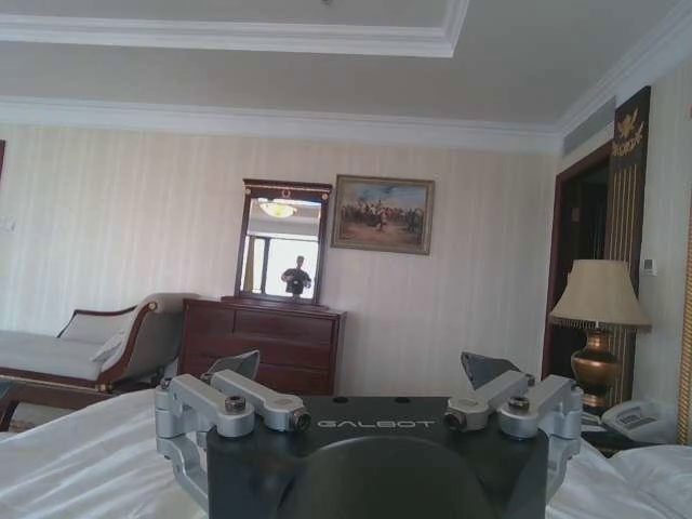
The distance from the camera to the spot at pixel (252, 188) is 3.52 m.
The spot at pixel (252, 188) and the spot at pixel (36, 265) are 2.12 m apart.
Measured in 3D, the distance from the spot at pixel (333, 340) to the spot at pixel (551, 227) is 1.95 m.
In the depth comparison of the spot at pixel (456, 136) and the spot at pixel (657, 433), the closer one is the spot at pixel (657, 433).
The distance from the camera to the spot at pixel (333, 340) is 2.98 m.
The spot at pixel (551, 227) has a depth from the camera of 3.35 m.
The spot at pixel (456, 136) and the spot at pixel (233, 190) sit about 1.93 m from each other.
